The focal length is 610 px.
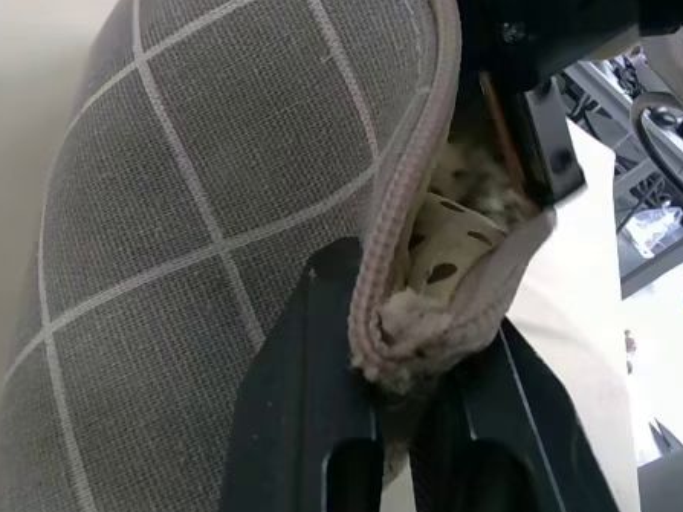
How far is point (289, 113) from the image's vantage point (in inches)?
4.13

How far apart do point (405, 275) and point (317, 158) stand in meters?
0.038

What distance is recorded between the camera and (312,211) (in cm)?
10.1

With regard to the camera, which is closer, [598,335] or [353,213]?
[353,213]

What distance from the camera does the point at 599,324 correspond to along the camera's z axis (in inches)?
14.89

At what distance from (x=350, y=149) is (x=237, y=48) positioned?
30 millimetres

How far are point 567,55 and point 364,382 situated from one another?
3.35 inches

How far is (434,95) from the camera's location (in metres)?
0.082

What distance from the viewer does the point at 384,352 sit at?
62mm

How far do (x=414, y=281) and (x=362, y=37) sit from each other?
5.0 centimetres

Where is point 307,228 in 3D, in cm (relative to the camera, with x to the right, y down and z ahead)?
(-0.6, -0.5, 10.1)

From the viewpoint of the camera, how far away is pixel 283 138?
4.12 inches

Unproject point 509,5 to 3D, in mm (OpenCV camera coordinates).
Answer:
(31, -46, 107)

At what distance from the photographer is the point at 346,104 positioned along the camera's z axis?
10.2 centimetres

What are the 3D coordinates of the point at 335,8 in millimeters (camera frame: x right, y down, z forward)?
(-1, -44, 104)

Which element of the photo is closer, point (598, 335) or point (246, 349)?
point (246, 349)

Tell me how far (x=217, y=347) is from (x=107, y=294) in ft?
0.077

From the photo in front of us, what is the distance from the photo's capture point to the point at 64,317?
106 mm

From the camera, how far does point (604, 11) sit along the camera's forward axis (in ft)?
0.359

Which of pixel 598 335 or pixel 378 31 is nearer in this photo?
pixel 378 31
